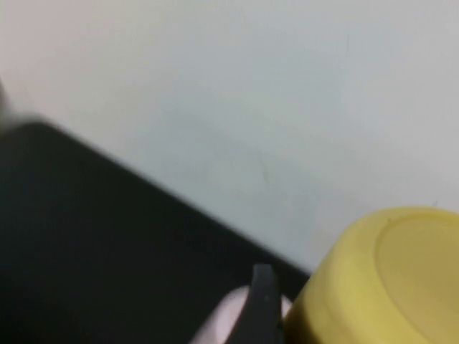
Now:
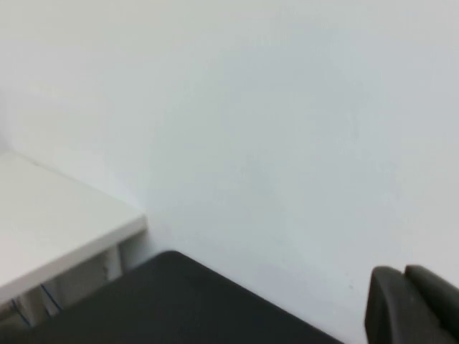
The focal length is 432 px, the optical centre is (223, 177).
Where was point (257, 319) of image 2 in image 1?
[134, 224]
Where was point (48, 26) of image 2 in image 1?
out of view
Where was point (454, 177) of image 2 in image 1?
out of view
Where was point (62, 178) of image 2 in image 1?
out of view
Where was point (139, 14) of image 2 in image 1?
out of view
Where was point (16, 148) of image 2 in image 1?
out of view
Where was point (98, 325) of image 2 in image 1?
out of view
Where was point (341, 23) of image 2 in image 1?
out of view
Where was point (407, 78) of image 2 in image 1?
out of view
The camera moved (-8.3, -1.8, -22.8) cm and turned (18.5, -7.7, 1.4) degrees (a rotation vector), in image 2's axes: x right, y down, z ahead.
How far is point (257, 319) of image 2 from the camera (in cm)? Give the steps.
Match in image 1: (134, 224)
Lens distortion: small
Without the rotation = (134, 224) rotated by (-18.5, 7.7, -1.4) degrees = (191, 375)
Disparity in x = 191 - 257 = -66 px
Pixels from centre = 191 - 223 = -32 px
Depth = (focal length × move right - pixels from centre × move ahead) / disparity = (432 × (-8.3) - (-32) × (-22.8)) / (-66) = (-3585.6 - 729.6) / (-66) = -4315.2 / (-66) = 65.4 cm
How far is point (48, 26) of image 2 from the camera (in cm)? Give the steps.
Match in image 1: out of view, so can't triangulate
Estimated depth ≈ 87.1 cm
